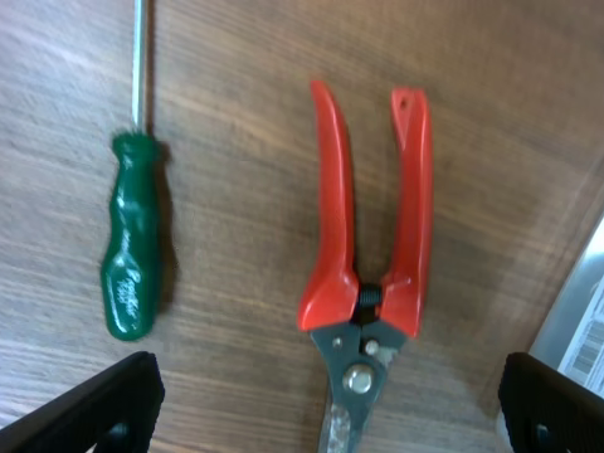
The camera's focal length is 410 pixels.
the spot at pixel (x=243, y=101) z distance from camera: 15.8 cm
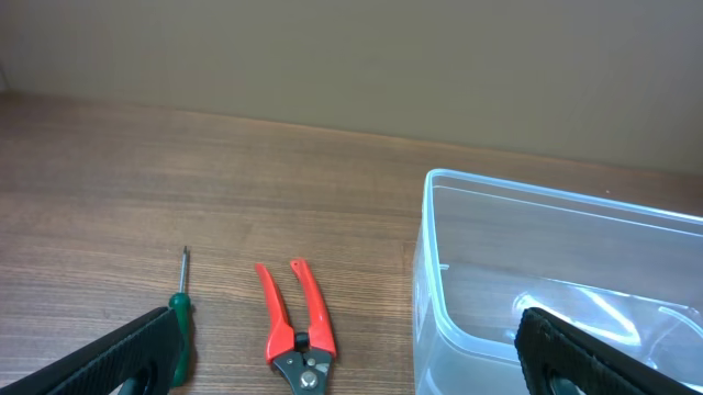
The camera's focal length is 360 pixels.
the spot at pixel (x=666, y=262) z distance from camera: 33.8 cm
